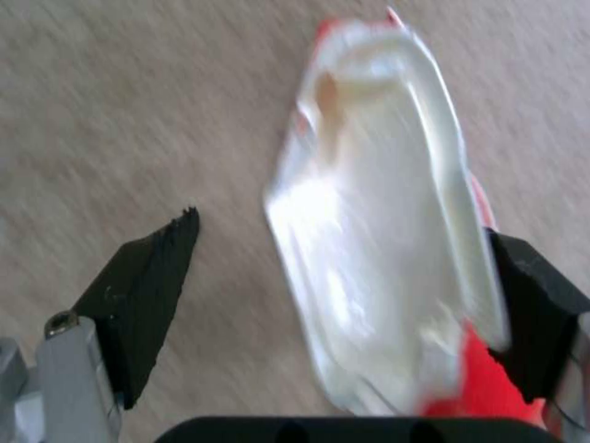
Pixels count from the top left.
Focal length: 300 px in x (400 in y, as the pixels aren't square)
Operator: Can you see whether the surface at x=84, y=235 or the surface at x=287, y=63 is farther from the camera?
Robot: The surface at x=287, y=63.
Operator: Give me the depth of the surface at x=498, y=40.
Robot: 211 millimeters.
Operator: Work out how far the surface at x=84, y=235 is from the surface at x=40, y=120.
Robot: 37 millimeters.
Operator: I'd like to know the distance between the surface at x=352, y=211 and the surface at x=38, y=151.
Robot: 122 millimeters.
